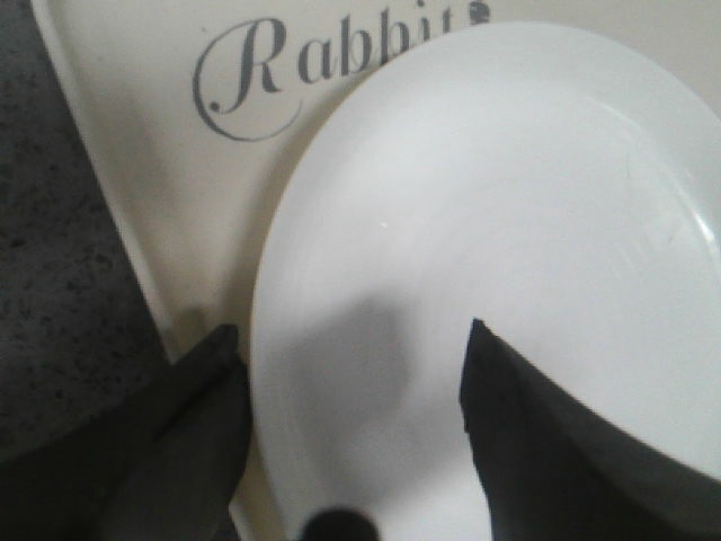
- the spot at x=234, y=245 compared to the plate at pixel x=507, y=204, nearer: the spot at x=234, y=245
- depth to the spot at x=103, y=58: 144 mm
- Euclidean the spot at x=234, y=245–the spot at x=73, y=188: 41 mm
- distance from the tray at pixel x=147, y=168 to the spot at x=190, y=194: 12 mm
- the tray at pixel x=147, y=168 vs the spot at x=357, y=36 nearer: the tray at pixel x=147, y=168
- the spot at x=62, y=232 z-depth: 135 mm
